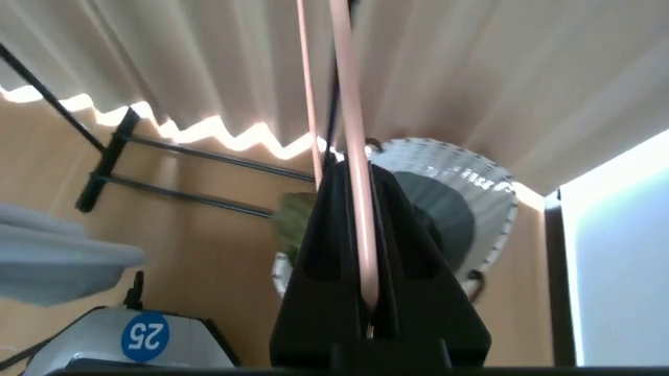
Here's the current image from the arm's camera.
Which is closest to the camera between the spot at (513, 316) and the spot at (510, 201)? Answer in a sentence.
The spot at (510, 201) is closer.

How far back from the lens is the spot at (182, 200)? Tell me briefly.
About 1.076 m.

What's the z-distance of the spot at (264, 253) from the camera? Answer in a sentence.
It's roughly 1.045 m from the lens.

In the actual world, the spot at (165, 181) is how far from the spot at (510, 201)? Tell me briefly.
0.989 m

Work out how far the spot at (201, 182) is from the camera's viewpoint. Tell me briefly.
Maybe 1.097 m.

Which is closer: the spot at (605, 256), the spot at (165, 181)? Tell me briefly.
Going with the spot at (605, 256).

